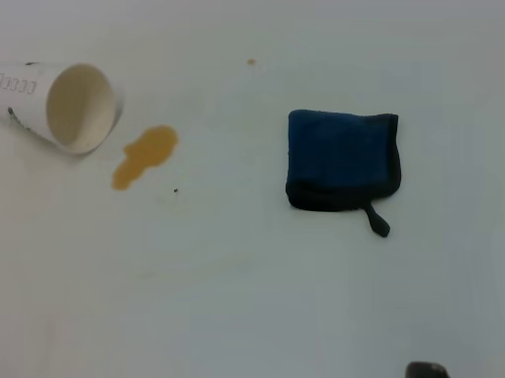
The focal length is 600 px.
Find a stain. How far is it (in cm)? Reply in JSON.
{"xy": [152, 148], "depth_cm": 62.6}
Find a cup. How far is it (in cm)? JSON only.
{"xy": [64, 102], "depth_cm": 58.8}
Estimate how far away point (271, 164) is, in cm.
60.7
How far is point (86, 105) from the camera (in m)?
0.618
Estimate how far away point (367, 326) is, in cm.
50.8
